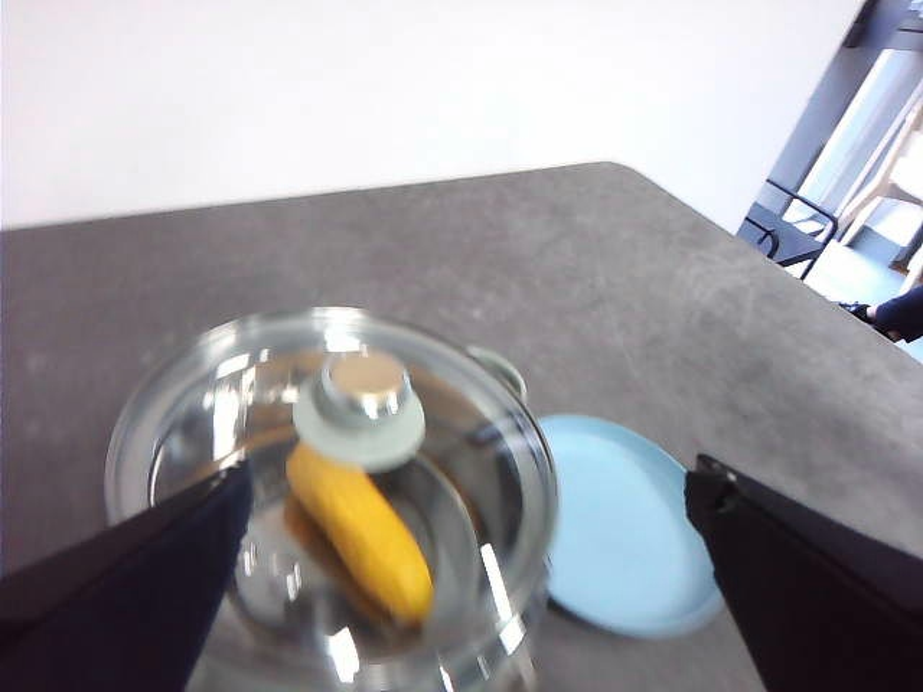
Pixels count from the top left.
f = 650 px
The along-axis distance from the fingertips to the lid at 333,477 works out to 24 centimeters.
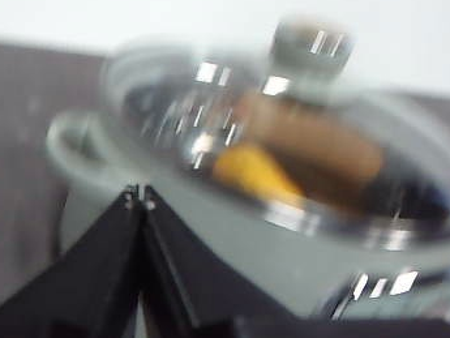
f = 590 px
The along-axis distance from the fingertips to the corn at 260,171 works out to 23 centimeters.
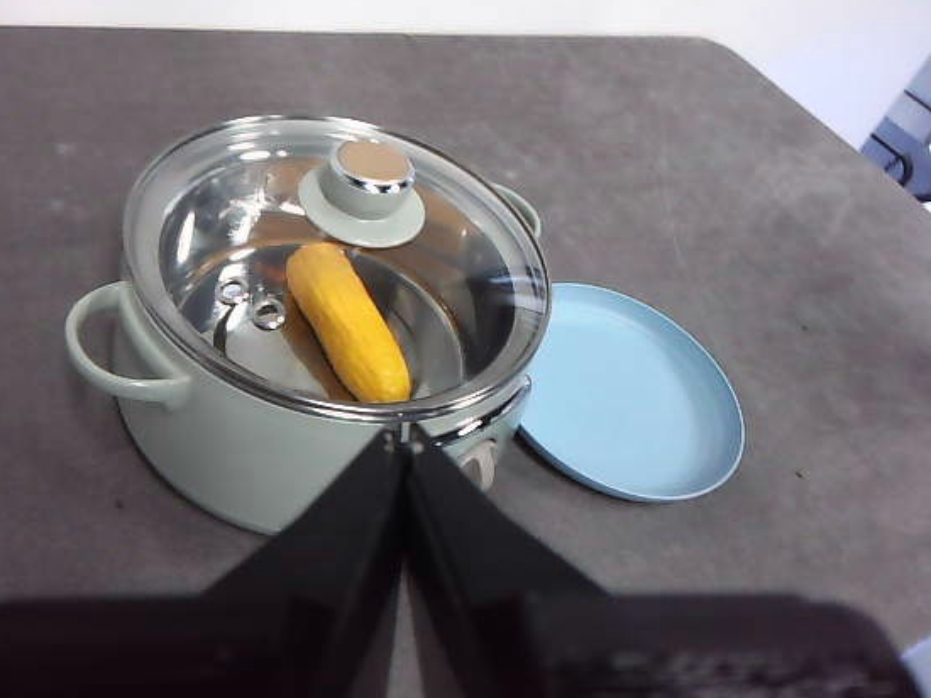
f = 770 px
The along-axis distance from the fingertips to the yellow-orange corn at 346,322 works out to 30 centimeters.
